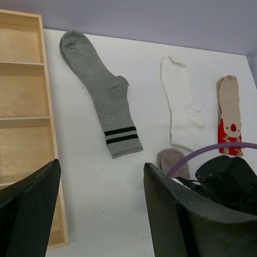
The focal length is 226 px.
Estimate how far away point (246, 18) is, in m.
0.579
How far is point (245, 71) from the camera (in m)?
0.745
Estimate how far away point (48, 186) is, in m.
0.121
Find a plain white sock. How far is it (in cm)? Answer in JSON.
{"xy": [181, 109], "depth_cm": 58.7}
